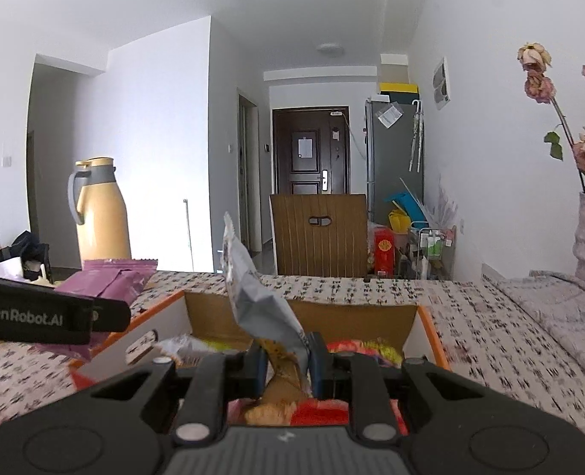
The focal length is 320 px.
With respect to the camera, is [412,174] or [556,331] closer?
[556,331]

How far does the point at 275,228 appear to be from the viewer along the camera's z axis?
121.7cm

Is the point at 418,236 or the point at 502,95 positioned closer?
the point at 502,95

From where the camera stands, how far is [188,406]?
0.061m

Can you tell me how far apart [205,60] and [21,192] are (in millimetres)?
2031

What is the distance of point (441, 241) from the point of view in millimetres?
1853

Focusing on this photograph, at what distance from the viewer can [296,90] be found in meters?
4.495

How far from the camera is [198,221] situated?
2.856 m

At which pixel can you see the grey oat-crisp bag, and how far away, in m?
(253, 293), 0.105 m

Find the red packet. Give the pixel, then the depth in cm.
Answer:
(321, 415), 17.2 cm

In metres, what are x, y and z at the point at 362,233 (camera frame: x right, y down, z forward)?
(0.276, -0.018, 1.245)

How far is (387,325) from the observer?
1.202 feet

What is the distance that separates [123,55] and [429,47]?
3025 mm

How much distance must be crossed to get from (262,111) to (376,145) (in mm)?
2053

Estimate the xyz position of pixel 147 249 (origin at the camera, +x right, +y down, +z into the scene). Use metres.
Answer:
(-1.472, 0.099, 2.994)

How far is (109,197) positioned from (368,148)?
2671mm

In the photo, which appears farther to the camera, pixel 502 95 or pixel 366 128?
pixel 366 128

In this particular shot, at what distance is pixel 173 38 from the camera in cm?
256.2

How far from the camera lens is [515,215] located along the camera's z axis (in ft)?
3.494
